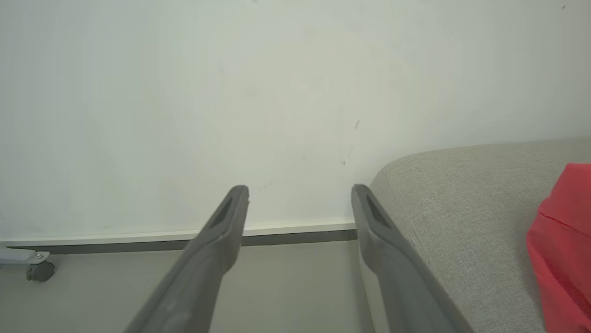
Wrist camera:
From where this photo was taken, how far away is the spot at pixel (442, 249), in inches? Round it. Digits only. 10
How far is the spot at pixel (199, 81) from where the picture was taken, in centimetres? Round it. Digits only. 54
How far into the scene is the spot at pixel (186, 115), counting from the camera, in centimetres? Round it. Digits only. 57
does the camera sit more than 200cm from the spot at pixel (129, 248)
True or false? false
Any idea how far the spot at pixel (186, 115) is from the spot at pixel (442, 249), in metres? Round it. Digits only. 0.53
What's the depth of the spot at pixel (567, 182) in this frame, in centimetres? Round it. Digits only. 19
